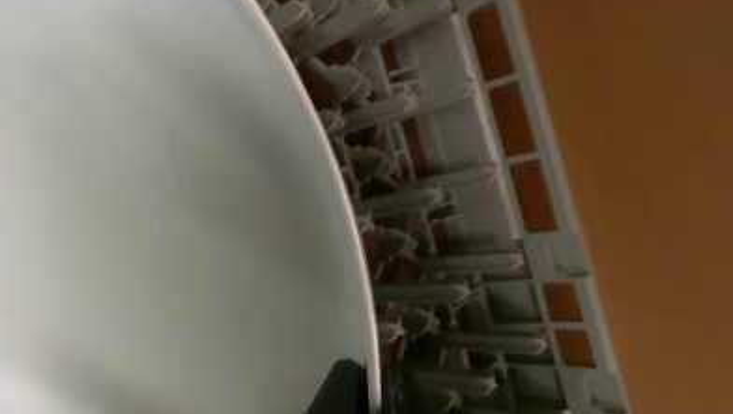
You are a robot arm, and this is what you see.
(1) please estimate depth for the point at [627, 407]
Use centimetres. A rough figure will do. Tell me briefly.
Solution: The camera is separated from the point at [627, 407] by 40 centimetres.
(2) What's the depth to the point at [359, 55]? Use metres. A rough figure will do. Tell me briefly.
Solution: The camera is separated from the point at [359, 55] by 0.40 metres.
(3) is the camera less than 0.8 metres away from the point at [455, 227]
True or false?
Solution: true
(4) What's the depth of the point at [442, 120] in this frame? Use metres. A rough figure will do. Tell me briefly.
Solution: From where the picture was taken, the point at [442, 120] is about 0.42 metres away.
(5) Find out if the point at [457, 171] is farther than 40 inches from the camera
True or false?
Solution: false
